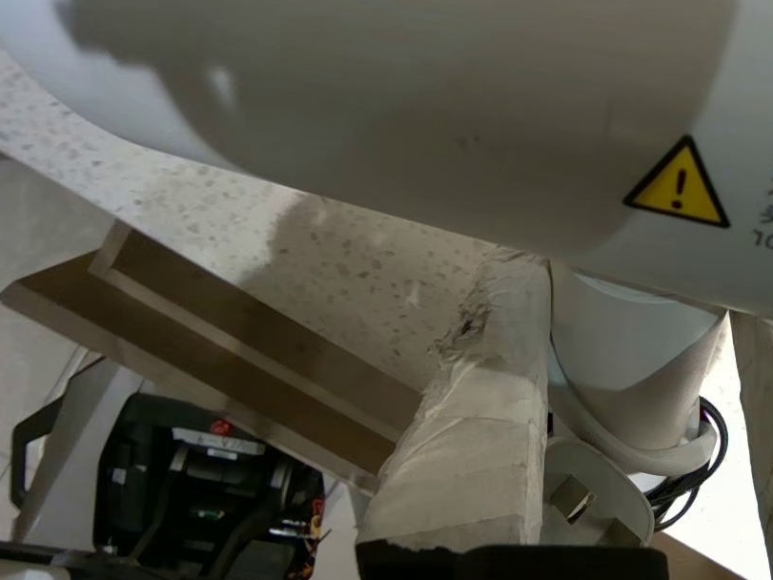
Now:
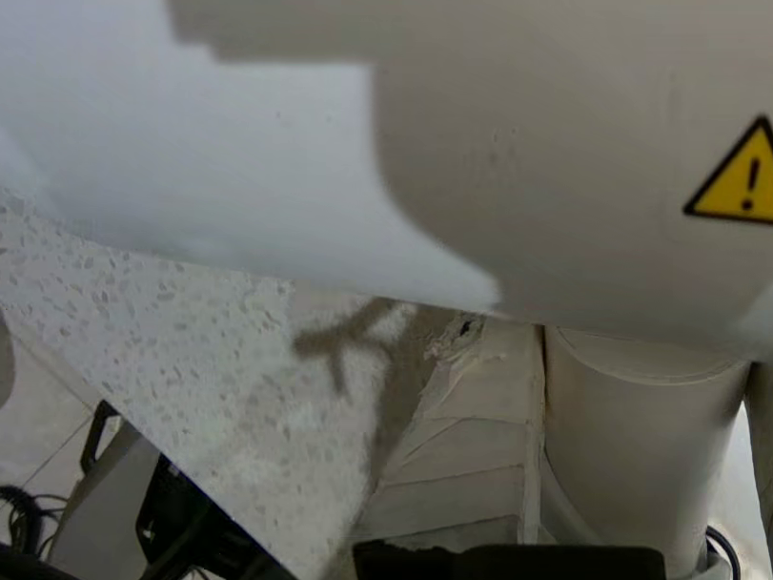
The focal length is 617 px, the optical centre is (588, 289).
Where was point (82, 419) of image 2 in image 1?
out of view
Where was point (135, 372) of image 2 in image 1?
[26, 113]
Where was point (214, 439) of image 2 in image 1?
[131, 168]
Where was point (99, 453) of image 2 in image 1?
[28, 484]
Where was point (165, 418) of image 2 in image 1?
[73, 157]
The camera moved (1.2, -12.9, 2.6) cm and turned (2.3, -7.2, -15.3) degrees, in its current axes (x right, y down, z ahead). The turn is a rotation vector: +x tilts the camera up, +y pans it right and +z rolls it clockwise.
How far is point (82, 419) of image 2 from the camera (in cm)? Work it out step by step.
Match in image 1: out of view, so can't triangulate
Depth by eye ≈ 96.7 cm
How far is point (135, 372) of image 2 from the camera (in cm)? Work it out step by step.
Match in image 1: (26, 113)
Lens distortion: small
Corrected for the turn = (26, 113) rotated by (-2.3, 7.2, 15.3) degrees = (213, 37)
Parallax in y = 37 - 372 = -335 px
Pixels from centre = 37 - 289 = -252 px
Depth = (focal length * move down - pixels from centre * move ahead) / parallax = (617 * (-12.9) - (-252) * 2.6) / (-335) = (-7959.3 - (-655.2)) / (-335) = -7304.1 / (-335) = 21.8 cm
